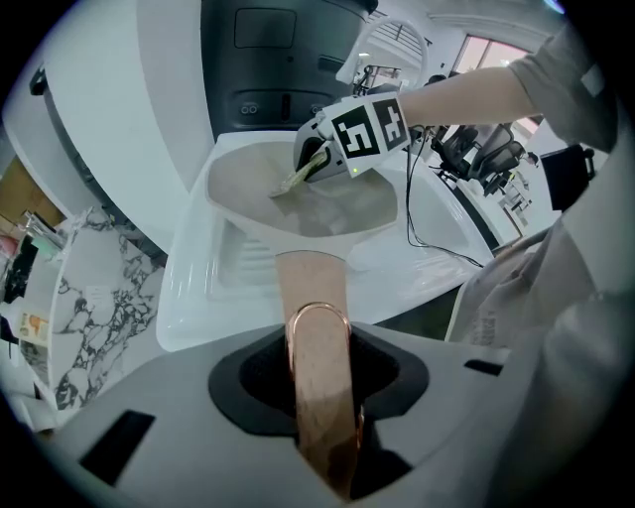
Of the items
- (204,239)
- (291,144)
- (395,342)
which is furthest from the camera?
(291,144)

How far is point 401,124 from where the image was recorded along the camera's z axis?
0.425 ft

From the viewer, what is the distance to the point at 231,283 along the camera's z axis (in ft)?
0.553

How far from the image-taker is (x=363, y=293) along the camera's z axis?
18.8 centimetres

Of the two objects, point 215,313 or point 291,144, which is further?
point 291,144

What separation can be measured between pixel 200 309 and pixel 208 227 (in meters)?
0.113

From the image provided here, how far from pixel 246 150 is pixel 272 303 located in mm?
287

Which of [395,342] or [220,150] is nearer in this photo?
[395,342]

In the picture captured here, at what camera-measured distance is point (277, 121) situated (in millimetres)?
398

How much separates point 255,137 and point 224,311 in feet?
1.304

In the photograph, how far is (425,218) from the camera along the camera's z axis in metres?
0.367

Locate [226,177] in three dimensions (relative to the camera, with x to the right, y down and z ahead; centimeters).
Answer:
(-14.8, -12.3, 20.9)

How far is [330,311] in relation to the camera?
9.6cm

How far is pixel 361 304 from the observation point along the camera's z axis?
7.04 inches

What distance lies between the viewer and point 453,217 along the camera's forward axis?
34.6 centimetres

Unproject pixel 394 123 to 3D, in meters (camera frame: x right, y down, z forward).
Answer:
(0.088, -0.147, 0.129)

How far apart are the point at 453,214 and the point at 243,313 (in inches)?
21.92

